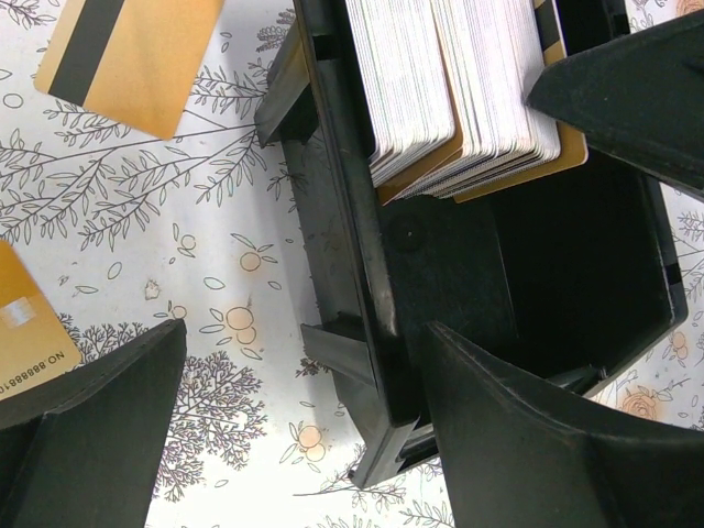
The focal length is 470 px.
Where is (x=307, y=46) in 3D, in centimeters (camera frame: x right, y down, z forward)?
(-1.2, -5.8, 12.6)

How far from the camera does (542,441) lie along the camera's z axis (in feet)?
0.24

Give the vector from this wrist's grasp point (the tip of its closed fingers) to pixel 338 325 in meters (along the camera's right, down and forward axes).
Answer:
(0.010, 0.002, 0.028)

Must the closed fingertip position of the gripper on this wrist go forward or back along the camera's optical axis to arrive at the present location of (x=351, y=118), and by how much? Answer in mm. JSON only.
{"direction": "back", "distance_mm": 20}

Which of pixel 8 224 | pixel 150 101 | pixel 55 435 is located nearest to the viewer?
pixel 55 435

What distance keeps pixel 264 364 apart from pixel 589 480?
0.15 m

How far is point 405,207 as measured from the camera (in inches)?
8.73

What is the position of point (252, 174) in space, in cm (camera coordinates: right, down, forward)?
(-4.3, -3.8, 19.8)

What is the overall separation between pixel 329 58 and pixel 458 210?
4.79 inches

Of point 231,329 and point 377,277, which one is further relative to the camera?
point 231,329

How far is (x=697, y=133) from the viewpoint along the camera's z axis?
0.407ft

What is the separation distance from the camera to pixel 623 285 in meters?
0.19

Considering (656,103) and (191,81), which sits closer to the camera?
(656,103)

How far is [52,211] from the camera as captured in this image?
16.8 cm

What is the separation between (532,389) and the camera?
0.09 metres

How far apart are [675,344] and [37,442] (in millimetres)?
325

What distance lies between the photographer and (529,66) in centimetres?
14.4

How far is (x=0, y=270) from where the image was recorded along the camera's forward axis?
0.527 ft

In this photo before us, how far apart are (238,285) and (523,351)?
0.14m

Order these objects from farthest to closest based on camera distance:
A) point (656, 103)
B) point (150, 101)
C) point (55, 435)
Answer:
1. point (150, 101)
2. point (656, 103)
3. point (55, 435)

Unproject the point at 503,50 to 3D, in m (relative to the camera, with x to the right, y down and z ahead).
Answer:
(0.043, -0.062, 0.140)

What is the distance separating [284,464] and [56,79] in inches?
7.05

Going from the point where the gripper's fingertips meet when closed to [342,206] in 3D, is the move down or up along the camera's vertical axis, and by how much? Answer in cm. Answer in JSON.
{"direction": "up", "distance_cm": 3.6}

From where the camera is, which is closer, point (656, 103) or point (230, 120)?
point (656, 103)

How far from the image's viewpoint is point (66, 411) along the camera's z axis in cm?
7.3

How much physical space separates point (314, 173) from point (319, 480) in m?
0.13

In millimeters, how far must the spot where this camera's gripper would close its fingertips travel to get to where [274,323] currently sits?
54
